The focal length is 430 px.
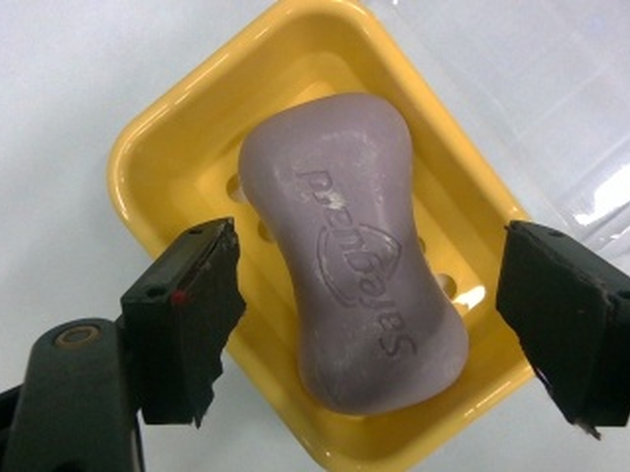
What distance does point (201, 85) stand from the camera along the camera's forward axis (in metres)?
0.12

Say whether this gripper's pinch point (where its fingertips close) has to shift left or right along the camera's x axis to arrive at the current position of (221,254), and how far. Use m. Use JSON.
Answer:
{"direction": "left", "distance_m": 0.033}

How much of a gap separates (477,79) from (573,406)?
116mm

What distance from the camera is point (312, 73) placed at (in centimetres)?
14.0

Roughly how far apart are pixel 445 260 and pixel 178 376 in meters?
0.10

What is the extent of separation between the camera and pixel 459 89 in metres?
0.15

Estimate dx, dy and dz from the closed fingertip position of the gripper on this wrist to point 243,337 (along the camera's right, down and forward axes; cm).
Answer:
(-3.5, 2.2, 1.4)

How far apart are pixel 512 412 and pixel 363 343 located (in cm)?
8.6

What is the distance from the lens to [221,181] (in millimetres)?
147

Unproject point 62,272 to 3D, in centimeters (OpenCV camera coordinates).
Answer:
(-9.5, 1.4, 16.4)

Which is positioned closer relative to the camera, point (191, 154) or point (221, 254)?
point (221, 254)

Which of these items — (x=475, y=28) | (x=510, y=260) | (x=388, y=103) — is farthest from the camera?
(x=475, y=28)

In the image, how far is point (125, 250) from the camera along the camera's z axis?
162mm

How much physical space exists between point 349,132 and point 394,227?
0.078 feet

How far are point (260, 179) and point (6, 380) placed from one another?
14.4cm

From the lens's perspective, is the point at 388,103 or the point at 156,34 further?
the point at 156,34

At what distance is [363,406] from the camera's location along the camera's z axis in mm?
119

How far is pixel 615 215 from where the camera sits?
14.9cm

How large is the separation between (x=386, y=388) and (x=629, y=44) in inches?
5.74

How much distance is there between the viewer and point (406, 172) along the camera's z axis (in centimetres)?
10.0

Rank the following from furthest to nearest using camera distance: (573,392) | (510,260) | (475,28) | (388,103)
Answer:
(475,28)
(388,103)
(510,260)
(573,392)

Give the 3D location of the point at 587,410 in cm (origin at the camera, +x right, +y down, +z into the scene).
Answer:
(4.7, 3.0, 7.1)

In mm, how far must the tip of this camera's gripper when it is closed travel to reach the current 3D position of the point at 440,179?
41

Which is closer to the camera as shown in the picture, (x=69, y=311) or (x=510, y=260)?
(x=510, y=260)

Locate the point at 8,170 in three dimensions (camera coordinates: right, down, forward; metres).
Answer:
(-0.114, -0.025, 0.163)

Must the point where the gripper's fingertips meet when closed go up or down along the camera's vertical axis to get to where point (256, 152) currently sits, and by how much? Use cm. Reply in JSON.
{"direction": "up", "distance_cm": 2.7}

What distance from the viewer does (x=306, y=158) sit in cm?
9.7
